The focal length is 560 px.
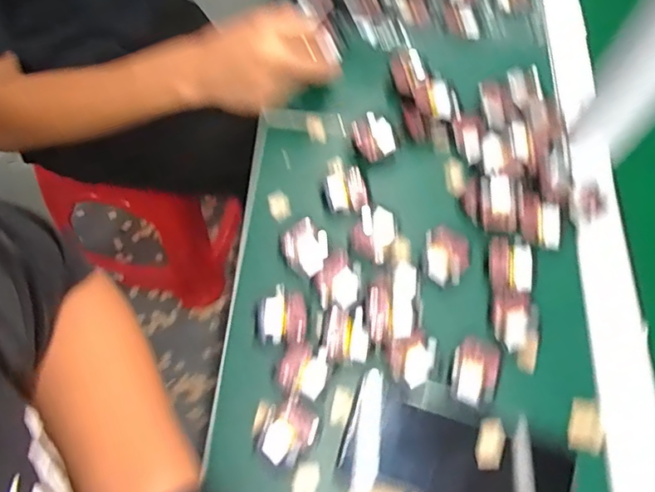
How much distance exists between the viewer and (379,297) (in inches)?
17.97

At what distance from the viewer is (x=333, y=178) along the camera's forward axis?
50.9cm

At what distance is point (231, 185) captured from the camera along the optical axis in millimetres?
700

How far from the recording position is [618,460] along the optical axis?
1.394 feet

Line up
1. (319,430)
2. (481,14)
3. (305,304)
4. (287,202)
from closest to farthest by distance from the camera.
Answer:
(319,430)
(305,304)
(287,202)
(481,14)

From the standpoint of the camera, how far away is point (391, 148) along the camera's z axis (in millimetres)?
538

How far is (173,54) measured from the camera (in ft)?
1.77

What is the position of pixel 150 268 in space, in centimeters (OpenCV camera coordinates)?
(-39.3, 5.1, 122.2)

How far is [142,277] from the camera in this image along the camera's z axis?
47.78 inches

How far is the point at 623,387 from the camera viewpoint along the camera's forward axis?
0.45 metres

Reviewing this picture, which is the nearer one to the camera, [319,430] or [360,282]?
[319,430]

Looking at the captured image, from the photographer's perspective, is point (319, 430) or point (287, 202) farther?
point (287, 202)

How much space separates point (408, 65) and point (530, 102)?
0.422 feet

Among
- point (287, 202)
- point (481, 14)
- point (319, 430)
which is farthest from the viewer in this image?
point (481, 14)

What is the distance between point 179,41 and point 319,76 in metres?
0.14

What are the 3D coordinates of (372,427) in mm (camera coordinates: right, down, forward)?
(34, 136, 420)

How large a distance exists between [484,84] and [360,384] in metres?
0.32

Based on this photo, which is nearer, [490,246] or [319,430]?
[319,430]

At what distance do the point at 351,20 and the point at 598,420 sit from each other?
0.45m

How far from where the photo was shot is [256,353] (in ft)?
1.44

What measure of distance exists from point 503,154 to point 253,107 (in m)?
0.24

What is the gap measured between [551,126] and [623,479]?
1.067 ft

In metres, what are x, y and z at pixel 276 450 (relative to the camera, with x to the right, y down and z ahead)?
(-0.037, 0.149, 0.406)
